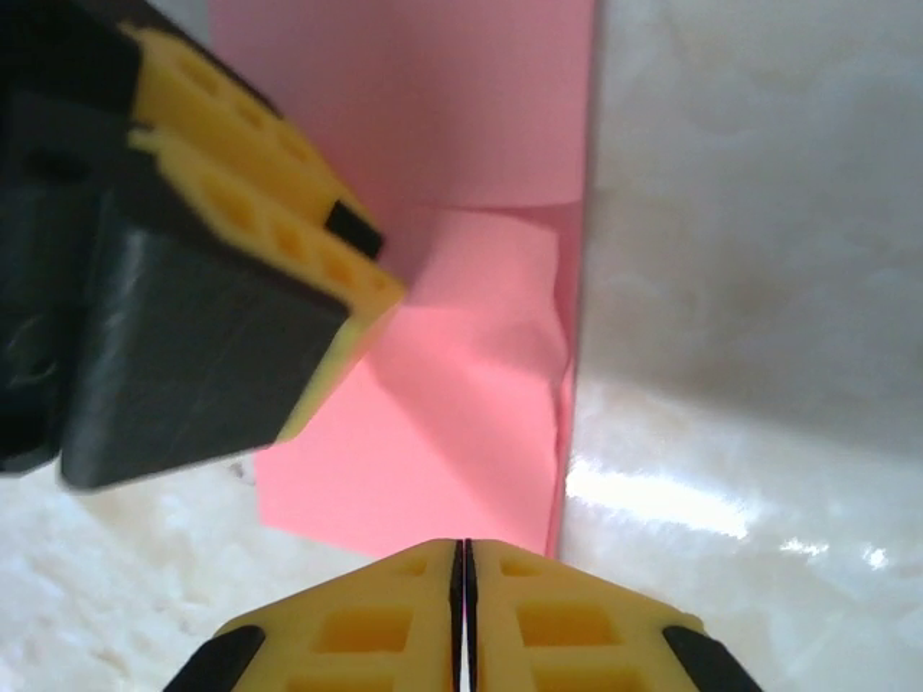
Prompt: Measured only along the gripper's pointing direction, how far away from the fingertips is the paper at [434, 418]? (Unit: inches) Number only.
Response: 2.2

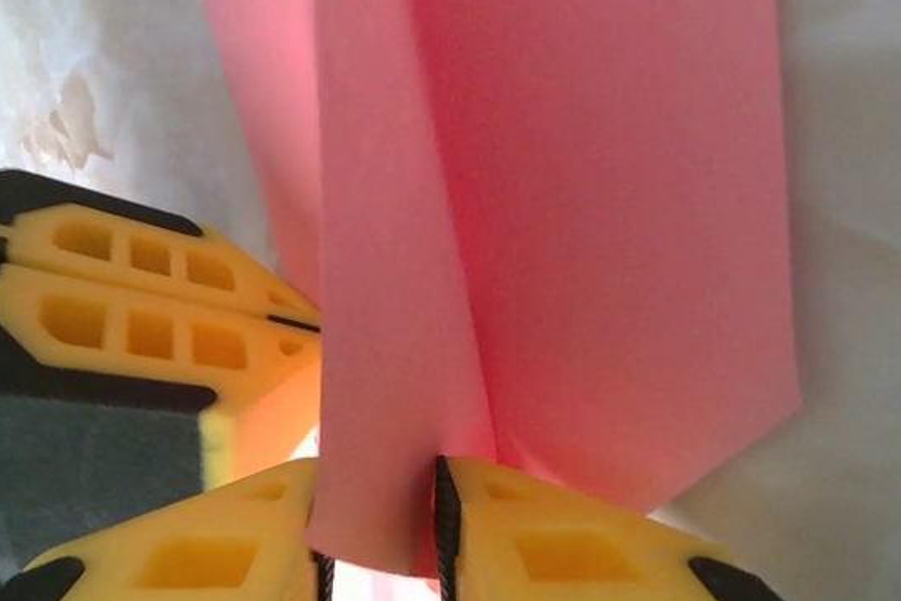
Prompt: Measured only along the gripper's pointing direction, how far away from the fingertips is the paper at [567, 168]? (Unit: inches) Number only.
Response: 0.4

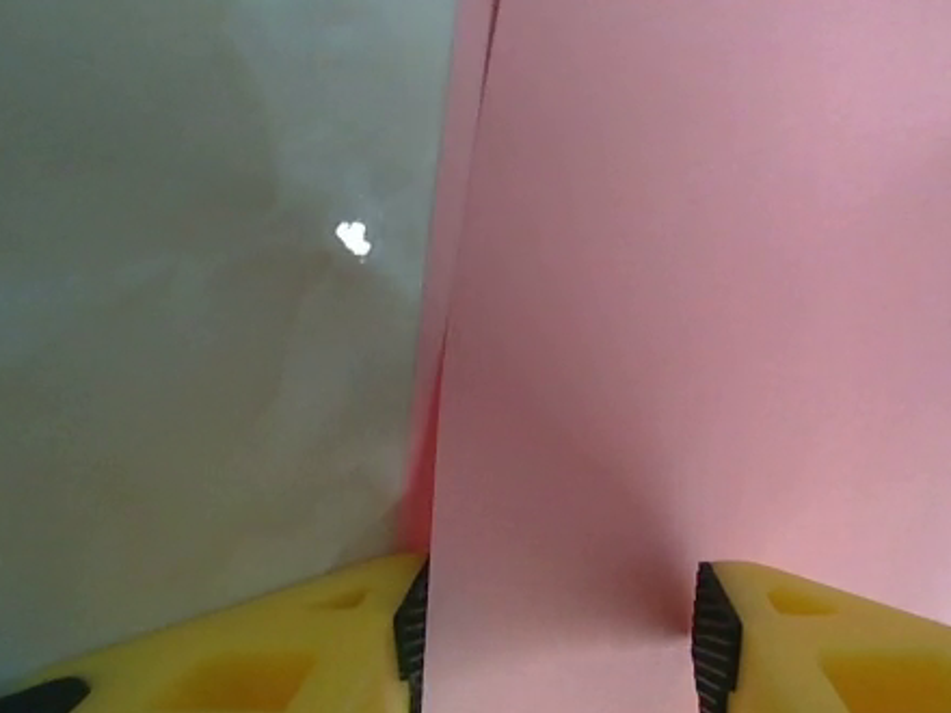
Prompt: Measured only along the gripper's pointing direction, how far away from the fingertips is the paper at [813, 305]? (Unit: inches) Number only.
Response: 1.2

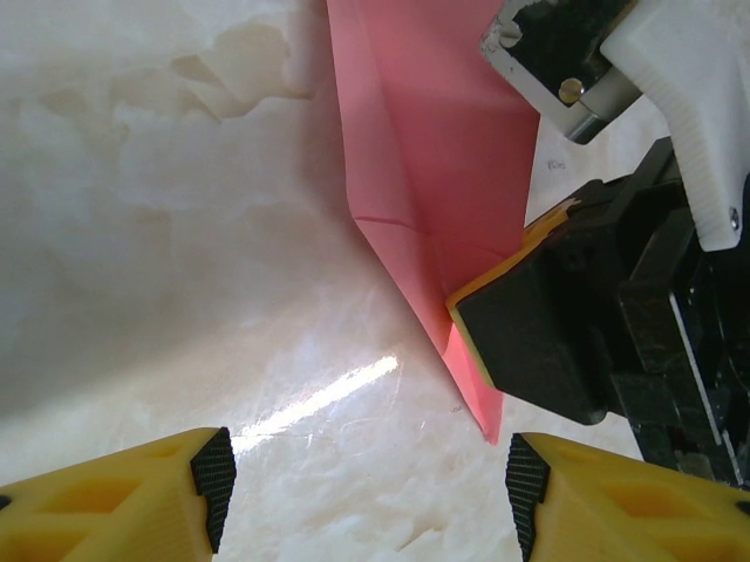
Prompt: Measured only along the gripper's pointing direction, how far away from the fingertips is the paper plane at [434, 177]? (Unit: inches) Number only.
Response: 4.3

